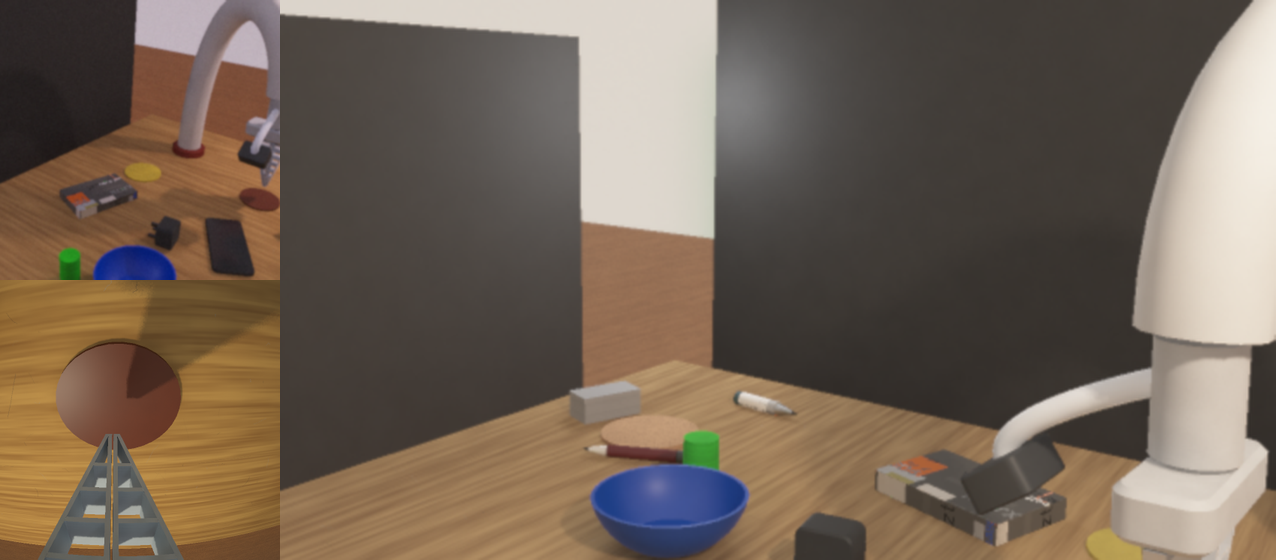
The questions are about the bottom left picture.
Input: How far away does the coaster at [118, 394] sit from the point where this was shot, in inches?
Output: 6.0
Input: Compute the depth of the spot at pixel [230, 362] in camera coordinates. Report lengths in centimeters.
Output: 14.7
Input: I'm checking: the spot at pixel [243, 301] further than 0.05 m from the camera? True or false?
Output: True
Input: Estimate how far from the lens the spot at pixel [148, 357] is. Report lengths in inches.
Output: 5.4
